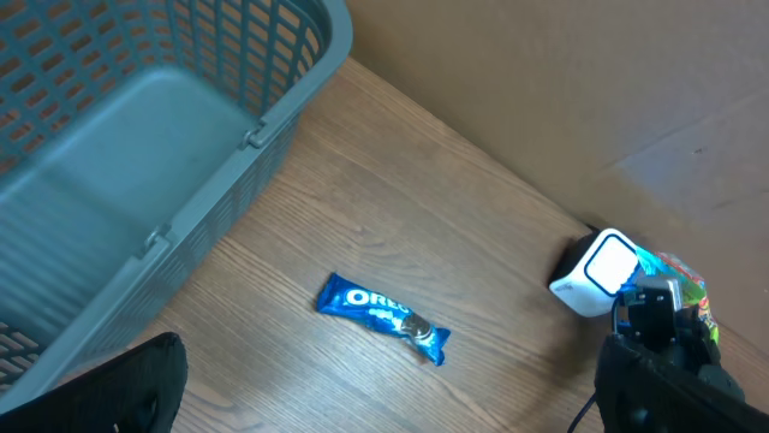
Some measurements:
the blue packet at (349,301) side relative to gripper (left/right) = left
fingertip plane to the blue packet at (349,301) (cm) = 34
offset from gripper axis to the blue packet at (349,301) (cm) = left: 5 and down: 25
